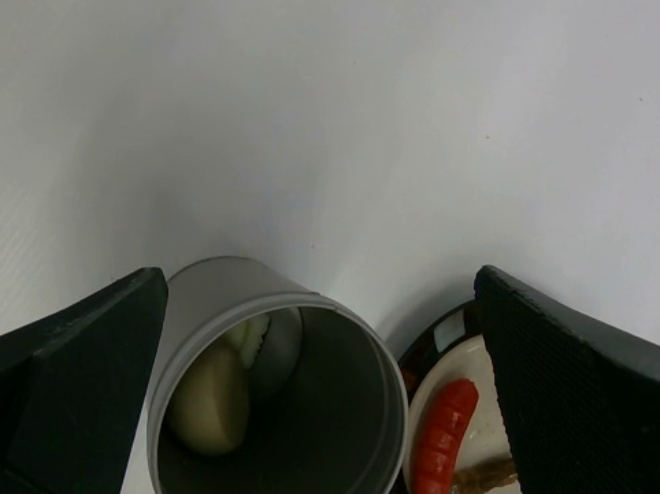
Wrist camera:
Q: To drag the red sausage at (444,426) toward the middle of the image, which side of it do you hold, right or left?
A: Left.
Q: If you ran np.fliplr on the photo, which side would the red sausage at (444,426) appear on, left or right?
A: Left.
